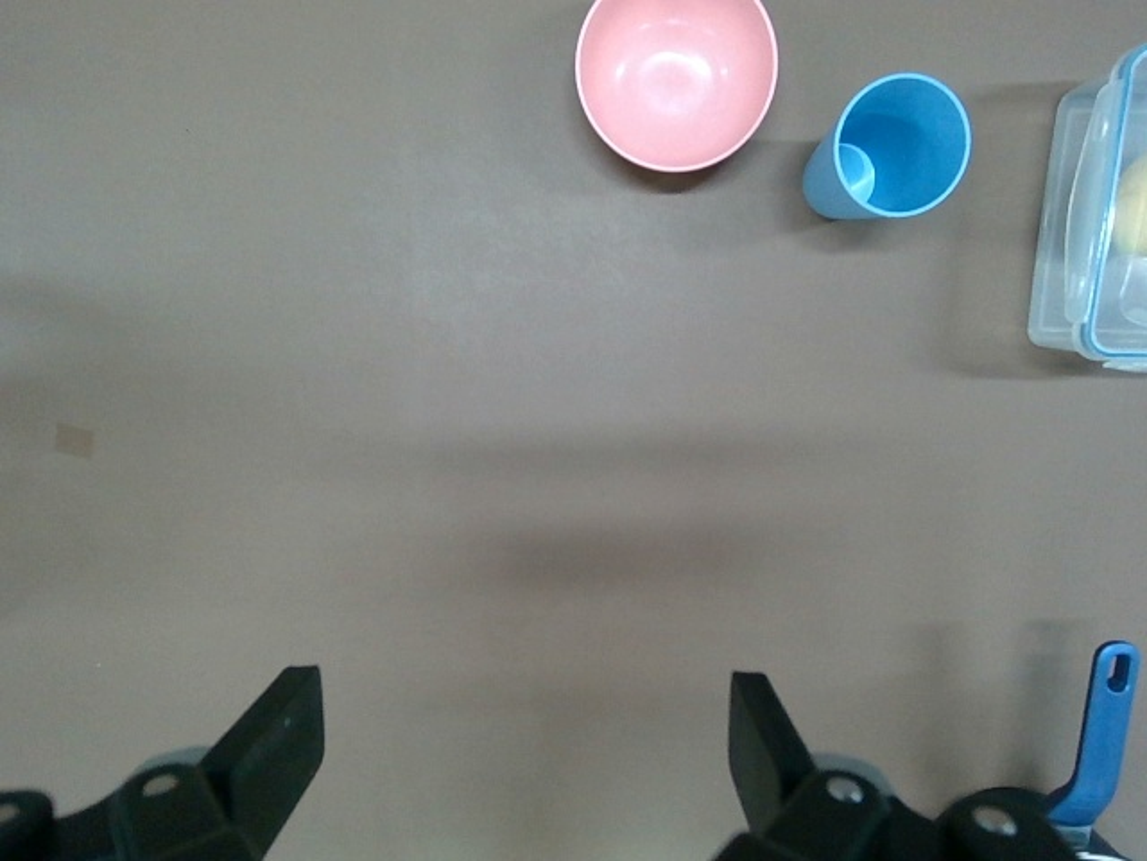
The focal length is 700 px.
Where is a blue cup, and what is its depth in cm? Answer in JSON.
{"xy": [893, 156], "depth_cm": 48.8}
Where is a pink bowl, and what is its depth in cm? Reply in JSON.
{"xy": [674, 72], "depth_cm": 49.7}
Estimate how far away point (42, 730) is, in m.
0.595
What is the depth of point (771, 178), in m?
0.521
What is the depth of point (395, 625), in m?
0.577
